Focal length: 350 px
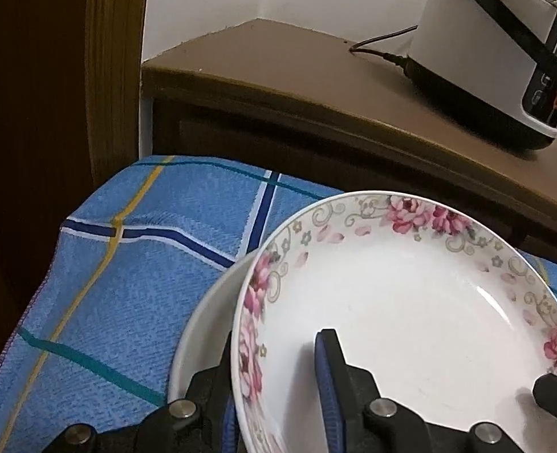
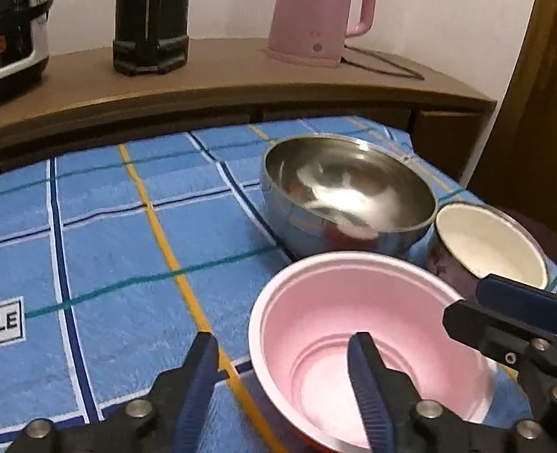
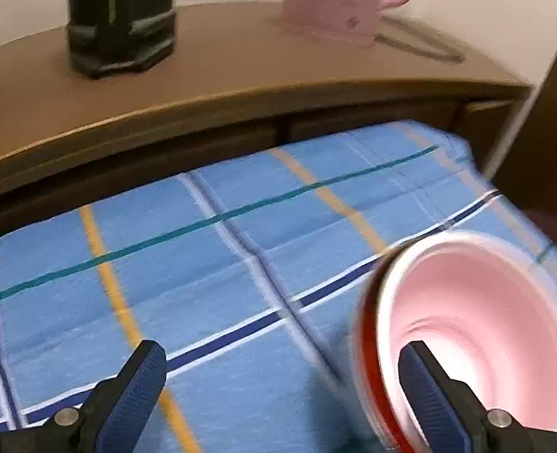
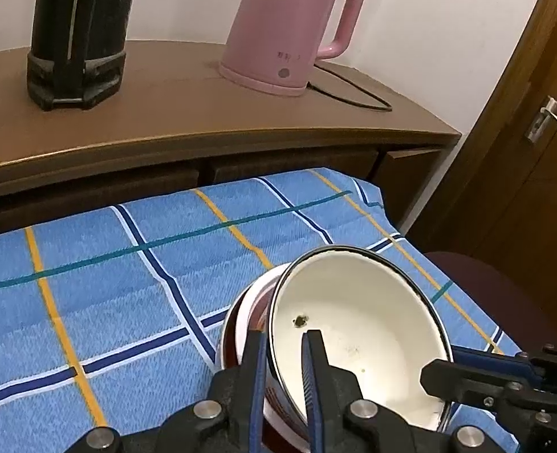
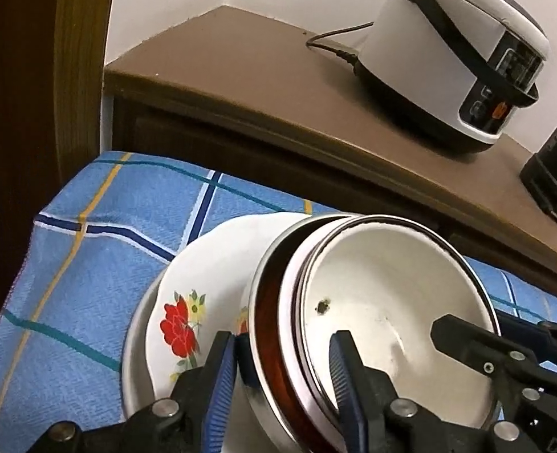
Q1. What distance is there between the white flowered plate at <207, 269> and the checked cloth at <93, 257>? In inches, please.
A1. 3.1

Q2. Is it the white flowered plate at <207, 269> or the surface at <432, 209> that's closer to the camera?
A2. white flowered plate at <207, 269>

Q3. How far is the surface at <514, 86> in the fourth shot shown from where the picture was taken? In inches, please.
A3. 25.4

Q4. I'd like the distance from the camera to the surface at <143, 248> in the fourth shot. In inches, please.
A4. 9.7

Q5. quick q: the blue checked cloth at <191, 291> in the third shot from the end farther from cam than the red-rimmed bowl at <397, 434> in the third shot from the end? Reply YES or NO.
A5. YES.

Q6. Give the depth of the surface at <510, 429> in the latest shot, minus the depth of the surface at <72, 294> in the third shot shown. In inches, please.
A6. -4.3

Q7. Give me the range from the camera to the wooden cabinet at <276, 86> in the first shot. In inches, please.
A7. 10.4

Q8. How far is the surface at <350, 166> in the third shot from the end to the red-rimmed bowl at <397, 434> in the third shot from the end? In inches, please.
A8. 9.2

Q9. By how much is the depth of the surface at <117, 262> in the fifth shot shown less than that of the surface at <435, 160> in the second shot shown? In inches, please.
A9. 22.4

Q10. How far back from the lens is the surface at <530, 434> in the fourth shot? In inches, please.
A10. 3.3

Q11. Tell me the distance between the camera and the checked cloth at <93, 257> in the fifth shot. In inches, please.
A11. 7.5

